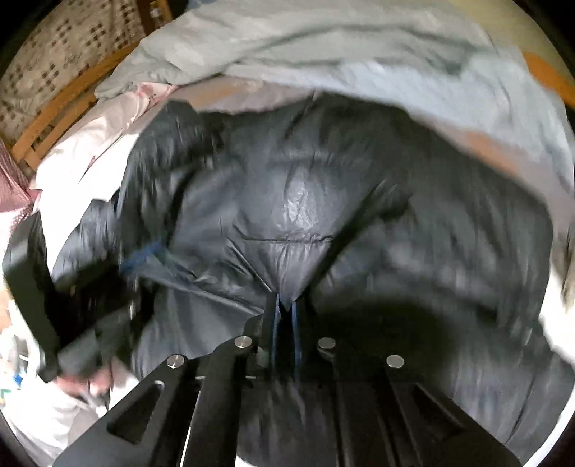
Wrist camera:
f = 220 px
need distance the point at (108, 249) to the point at (188, 253)
Use cm. Just the number. -> 9.6
need distance the point at (189, 247) to the point at (130, 109)
Use cm. Just the number. -> 58.2
need distance the point at (307, 81) to the point at (117, 250)
Use cm. Just the number. -> 44.6
